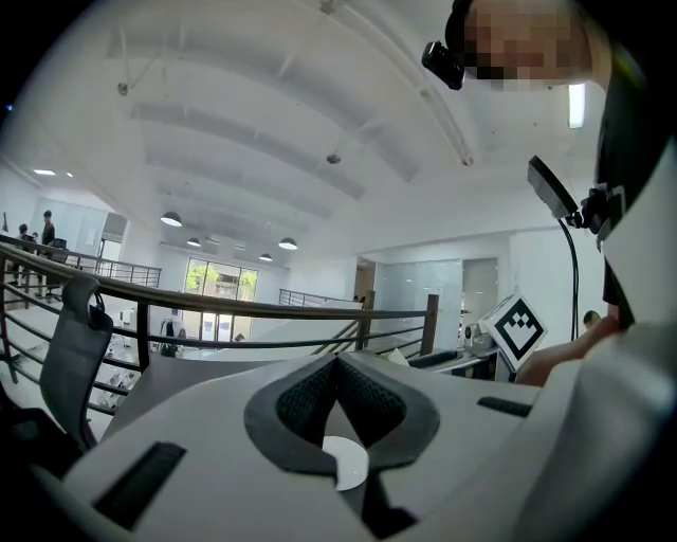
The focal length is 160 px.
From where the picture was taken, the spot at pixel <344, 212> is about 458 cm away.
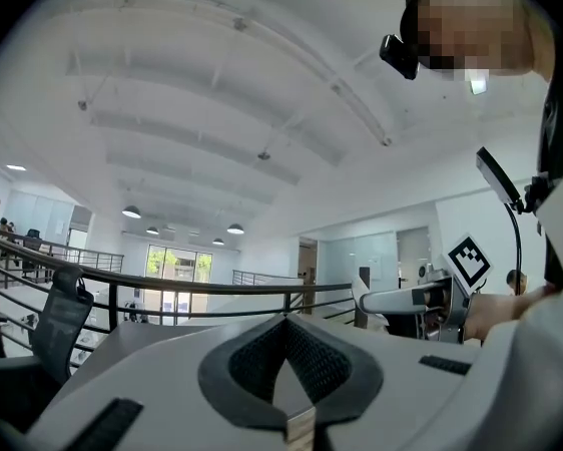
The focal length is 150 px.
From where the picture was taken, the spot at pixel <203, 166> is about 406 cm away.
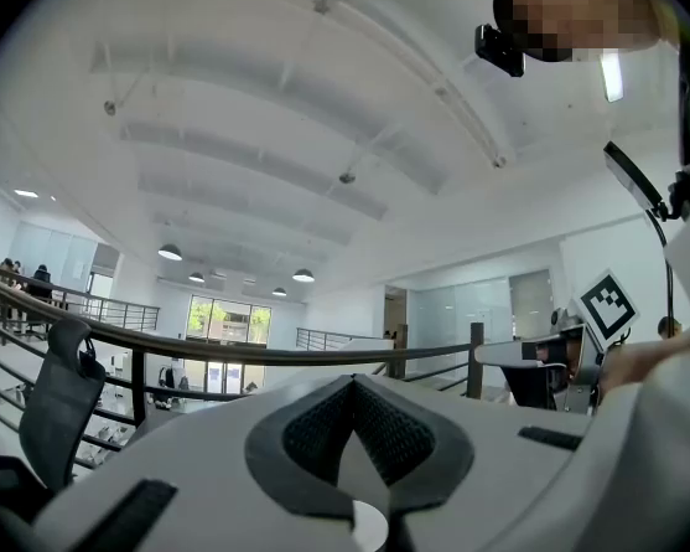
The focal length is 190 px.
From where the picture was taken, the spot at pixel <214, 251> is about 587 cm away.
